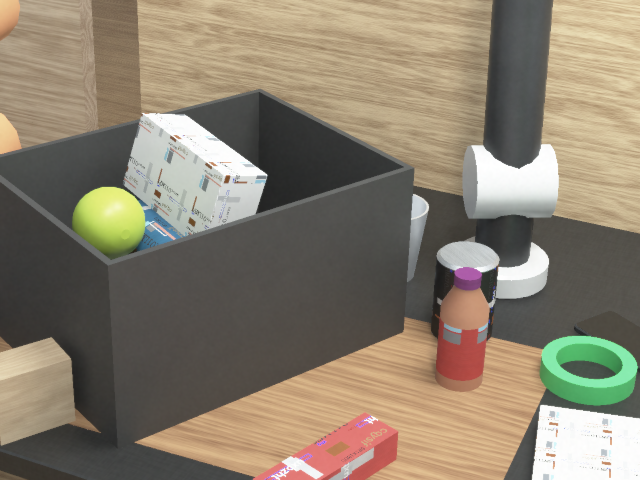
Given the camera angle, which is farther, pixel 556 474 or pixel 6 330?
pixel 6 330

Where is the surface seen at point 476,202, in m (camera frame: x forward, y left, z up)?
(1.626, -0.193, 0.046)

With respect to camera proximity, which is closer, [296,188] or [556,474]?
[556,474]

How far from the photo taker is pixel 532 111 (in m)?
1.60

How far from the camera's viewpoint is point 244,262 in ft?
4.57

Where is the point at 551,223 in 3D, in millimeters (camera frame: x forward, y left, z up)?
(1878, -330, 24)

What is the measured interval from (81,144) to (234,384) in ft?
1.14

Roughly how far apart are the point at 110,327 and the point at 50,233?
130 mm

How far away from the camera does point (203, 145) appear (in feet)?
4.89

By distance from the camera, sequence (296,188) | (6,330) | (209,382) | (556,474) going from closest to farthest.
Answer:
(556,474)
(209,382)
(6,330)
(296,188)

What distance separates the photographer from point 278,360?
1485 millimetres

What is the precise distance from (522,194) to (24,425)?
66.0cm

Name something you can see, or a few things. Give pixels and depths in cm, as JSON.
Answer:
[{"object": "bottle", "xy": [462, 333], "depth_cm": 145.8}]

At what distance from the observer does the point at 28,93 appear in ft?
10.65

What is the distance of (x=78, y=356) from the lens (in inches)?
55.07

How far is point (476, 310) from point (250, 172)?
29.2 centimetres

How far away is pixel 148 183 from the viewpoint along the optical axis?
152.2 centimetres

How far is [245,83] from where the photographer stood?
202.6cm
